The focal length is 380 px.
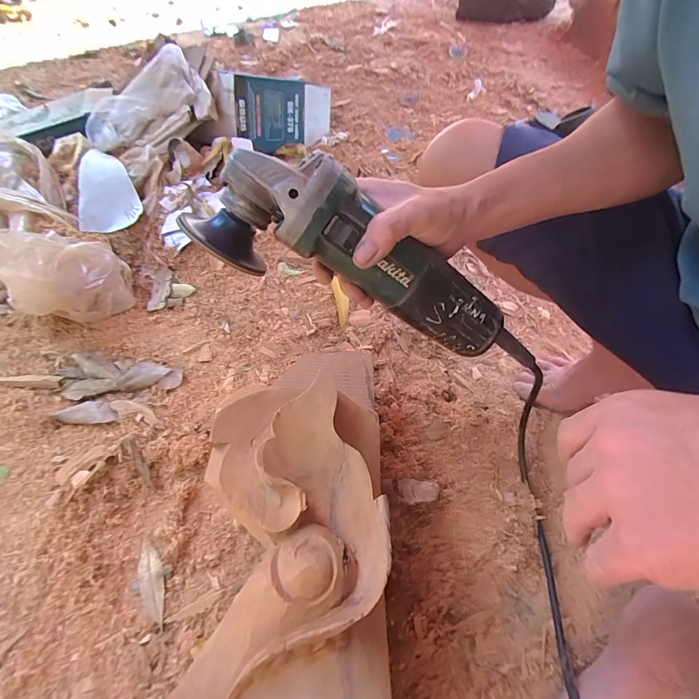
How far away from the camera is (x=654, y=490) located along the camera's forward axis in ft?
0.546

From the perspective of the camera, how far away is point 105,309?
64.1cm

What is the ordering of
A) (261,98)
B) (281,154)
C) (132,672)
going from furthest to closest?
(281,154), (261,98), (132,672)

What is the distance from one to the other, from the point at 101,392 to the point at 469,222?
56.1 centimetres

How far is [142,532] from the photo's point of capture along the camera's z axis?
0.489 metres

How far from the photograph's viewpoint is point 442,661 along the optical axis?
426mm

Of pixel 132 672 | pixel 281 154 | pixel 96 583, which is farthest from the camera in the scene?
pixel 281 154

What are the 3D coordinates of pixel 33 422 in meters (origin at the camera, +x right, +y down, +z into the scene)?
(-0.452, 0.104, 0.548)

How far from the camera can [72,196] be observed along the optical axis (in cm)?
73.7

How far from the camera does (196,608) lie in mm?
434

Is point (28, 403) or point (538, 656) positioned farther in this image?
point (28, 403)

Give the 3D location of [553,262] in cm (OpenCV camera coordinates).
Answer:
(21.9, -9.3, 41.0)

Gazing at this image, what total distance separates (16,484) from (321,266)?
1.690ft

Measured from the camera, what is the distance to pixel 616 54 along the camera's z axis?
0.271m

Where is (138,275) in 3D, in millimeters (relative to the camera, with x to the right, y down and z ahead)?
(-394, -137, 714)

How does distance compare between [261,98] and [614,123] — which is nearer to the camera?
[614,123]

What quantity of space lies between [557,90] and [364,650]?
140.8cm

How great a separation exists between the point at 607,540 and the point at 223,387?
514mm

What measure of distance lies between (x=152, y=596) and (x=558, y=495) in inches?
20.95

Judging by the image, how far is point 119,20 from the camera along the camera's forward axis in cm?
138.9

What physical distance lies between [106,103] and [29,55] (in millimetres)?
849

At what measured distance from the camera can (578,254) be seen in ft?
1.303

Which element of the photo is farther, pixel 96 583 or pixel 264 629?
pixel 96 583
